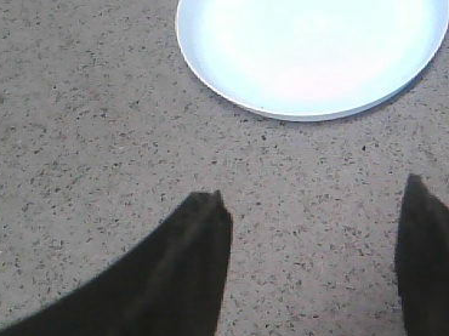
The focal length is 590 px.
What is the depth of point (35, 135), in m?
0.378
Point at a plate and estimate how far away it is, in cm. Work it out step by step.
Pixel: (314, 16)
Edges: (176, 18), (448, 18)
Span in the image = 448 - 176 = 272 px
Real span: about 18.0 cm
Distance = focal length * real span / span in the image = 590 * 18.0 / 272 = 39.0 cm
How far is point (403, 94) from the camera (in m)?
0.372
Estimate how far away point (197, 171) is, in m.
0.352
